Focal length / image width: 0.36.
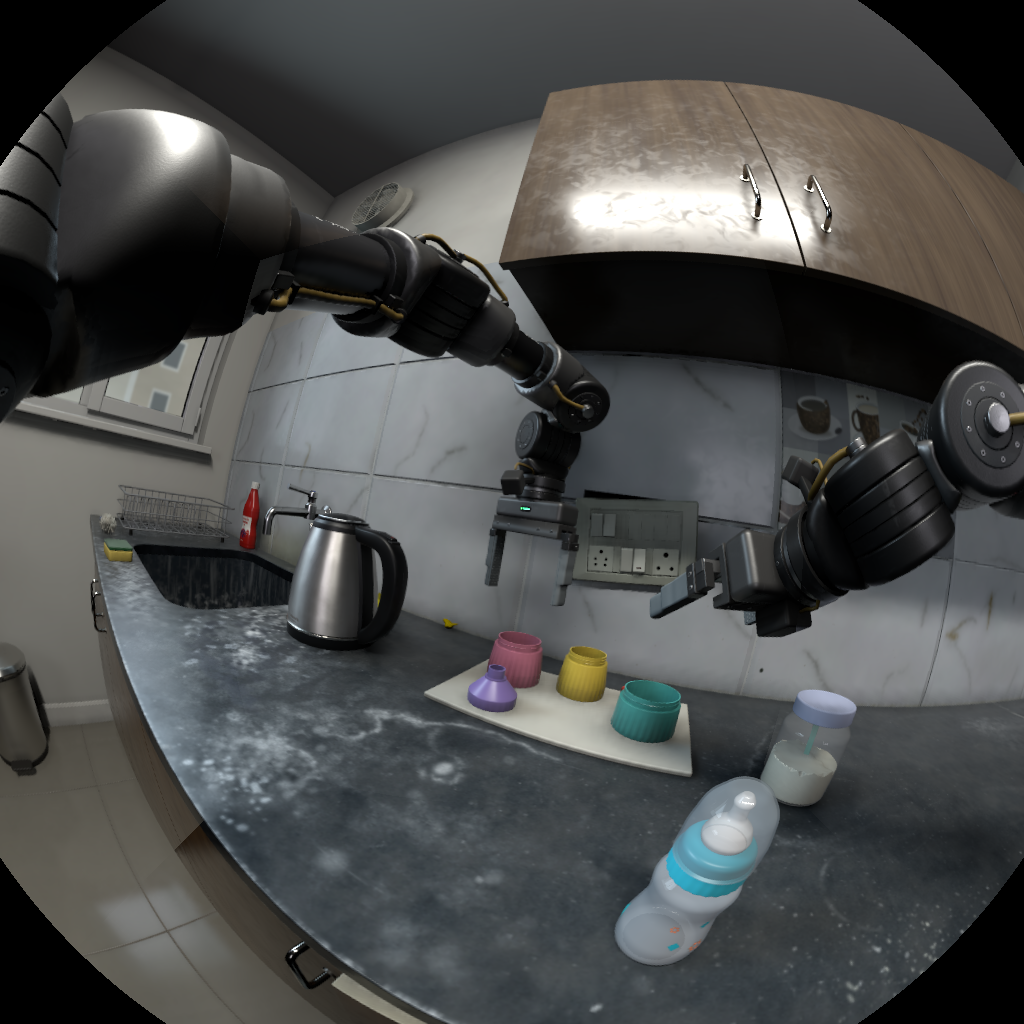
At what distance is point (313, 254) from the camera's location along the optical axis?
14.4cm

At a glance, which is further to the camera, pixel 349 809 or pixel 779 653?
pixel 779 653

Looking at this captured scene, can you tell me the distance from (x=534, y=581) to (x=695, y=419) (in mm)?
426

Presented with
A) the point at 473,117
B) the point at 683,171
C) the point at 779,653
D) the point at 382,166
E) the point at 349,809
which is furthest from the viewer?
the point at 382,166

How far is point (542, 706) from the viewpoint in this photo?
1.424 ft

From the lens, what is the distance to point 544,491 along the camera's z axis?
19.15 inches

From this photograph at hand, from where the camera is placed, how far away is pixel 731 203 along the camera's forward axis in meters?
0.318

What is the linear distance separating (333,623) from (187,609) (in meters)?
0.278

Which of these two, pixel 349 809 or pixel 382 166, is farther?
pixel 382 166

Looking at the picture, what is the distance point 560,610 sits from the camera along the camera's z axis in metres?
0.668

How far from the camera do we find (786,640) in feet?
1.630

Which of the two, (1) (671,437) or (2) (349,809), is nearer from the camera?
(2) (349,809)

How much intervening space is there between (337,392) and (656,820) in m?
1.183

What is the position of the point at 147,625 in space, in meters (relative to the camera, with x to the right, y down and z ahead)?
(-0.515, 0.160, 0.327)

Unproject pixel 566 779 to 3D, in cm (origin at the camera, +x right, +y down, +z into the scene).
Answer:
(5.2, 25.5, 28.9)

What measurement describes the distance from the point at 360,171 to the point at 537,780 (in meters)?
2.252

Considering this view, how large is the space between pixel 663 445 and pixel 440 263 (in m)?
0.500

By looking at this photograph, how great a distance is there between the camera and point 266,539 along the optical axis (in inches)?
42.47

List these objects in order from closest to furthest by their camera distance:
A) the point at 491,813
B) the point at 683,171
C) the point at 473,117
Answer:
the point at 491,813
the point at 683,171
the point at 473,117

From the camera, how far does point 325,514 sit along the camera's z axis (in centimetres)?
53.7

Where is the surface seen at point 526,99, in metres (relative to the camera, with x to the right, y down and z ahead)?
(0.055, -1.552, 0.774)

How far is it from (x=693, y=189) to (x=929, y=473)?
49.2cm

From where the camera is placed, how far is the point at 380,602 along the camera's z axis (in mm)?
504
